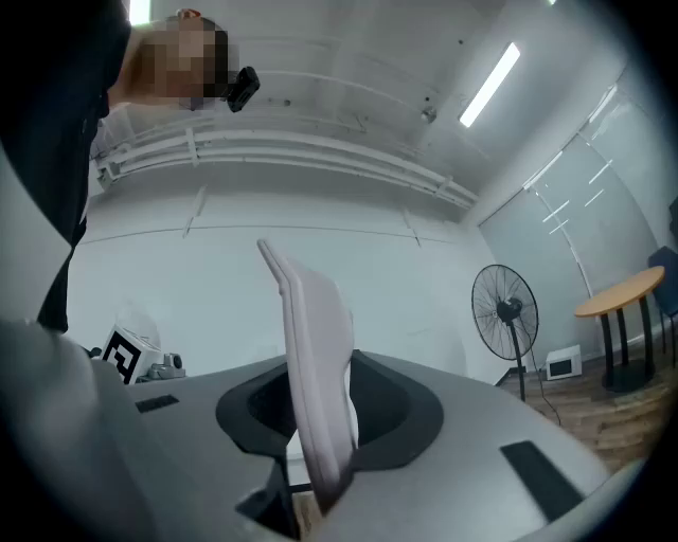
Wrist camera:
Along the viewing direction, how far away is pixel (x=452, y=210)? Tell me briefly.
About 267cm from the camera.

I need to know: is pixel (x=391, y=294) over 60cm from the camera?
yes

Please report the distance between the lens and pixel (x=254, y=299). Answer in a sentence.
It's about 106cm away.

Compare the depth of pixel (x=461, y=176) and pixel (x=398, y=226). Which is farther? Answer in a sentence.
Pixel (x=461, y=176), it's more distant.

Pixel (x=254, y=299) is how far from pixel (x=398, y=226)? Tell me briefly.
approx 176cm

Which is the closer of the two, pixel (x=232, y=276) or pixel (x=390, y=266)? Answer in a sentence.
Pixel (x=232, y=276) is closest.

